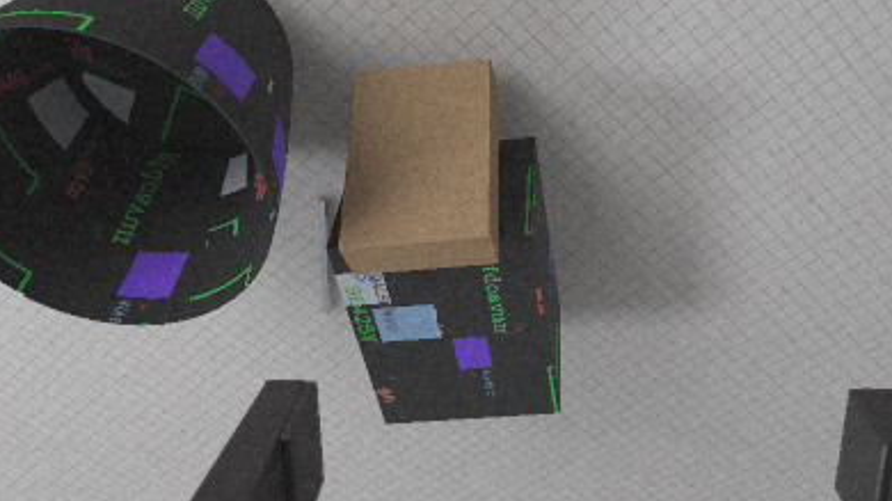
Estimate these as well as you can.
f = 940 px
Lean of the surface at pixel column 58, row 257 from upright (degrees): 7 deg
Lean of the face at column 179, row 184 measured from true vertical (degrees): 11 deg
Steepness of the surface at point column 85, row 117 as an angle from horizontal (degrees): 79 deg
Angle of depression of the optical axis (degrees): 50 deg
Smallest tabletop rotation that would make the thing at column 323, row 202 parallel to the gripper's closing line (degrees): 84 deg
